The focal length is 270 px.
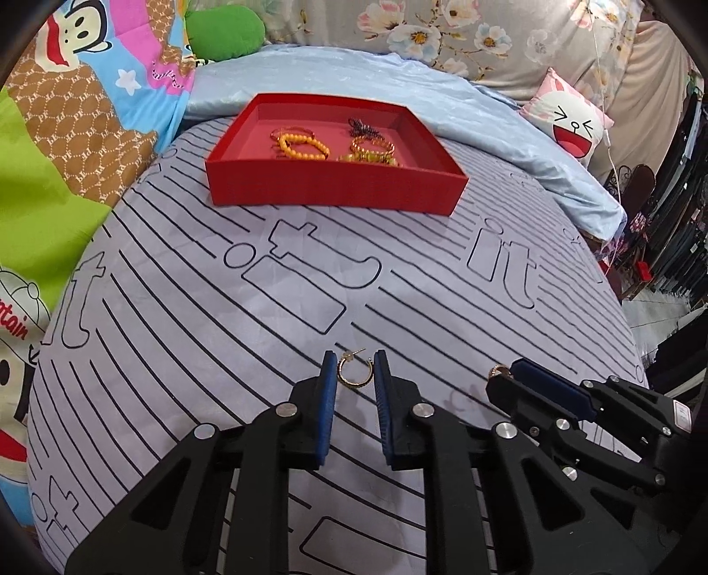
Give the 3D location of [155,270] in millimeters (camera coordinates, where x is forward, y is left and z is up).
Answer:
(172, 155, 13)

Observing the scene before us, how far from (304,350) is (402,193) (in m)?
0.17

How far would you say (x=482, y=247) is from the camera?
24.9 centimetres

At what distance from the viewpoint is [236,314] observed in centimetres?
16.7

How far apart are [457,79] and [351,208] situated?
1.01 metres

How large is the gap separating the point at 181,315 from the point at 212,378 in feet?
0.17

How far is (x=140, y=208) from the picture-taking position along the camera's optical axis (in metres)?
0.21

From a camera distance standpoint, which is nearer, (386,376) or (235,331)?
(386,376)

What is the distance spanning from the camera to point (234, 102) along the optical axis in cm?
33.3

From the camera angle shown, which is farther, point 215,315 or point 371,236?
point 371,236

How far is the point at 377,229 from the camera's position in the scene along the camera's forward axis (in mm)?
236

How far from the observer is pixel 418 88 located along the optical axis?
0.56 m

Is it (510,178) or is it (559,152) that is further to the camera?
(559,152)

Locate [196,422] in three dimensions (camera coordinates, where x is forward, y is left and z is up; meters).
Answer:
(0.123, 0.090, -0.077)

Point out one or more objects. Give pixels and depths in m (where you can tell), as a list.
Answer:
- orange bead bracelet [303, 148]
- white face pillow [571, 128]
- grey sheet [177, 310]: 0.159 m
- red tray [332, 190]: 0.229 m
- gold hoop earring [341, 375]
- light blue blanket [487, 120]: 0.522 m

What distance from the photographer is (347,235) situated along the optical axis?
0.23m

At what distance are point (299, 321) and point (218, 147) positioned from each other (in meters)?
0.18

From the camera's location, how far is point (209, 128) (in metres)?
0.32
